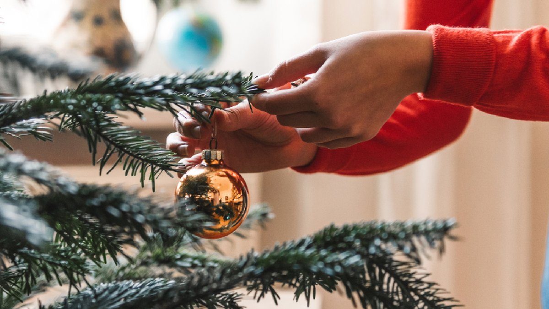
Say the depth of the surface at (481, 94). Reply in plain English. Roughly 84.9 cm from the viewpoint.
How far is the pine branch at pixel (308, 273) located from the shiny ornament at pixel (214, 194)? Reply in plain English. Just about 13.3 cm.
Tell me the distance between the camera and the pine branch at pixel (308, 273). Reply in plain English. Roughly 62.2 cm from the viewpoint.
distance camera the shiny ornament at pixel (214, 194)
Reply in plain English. Around 71.2 cm.
